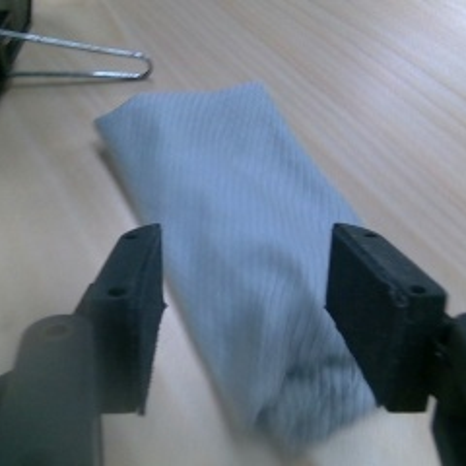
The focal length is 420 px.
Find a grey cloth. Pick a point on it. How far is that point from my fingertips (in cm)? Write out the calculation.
Where the fingertips would meet: pixel (242, 257), depth ≈ 11.2 cm
Grey cloth: pixel (220, 175), depth ≈ 16.9 cm
Ahead = object depth - fingertip depth = 16.9 - 11.2 = 5.7 cm
Right of the fingertips ≈ -0.4 cm
Down from the fingertips ≈ -2.9 cm
Total distance = √(ahead² + right² + down²) = √(5.7² + (-0.4)² + (-2.9)²) = 6.4 cm
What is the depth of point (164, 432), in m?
0.12
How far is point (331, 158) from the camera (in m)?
0.18
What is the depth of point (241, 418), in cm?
12.4
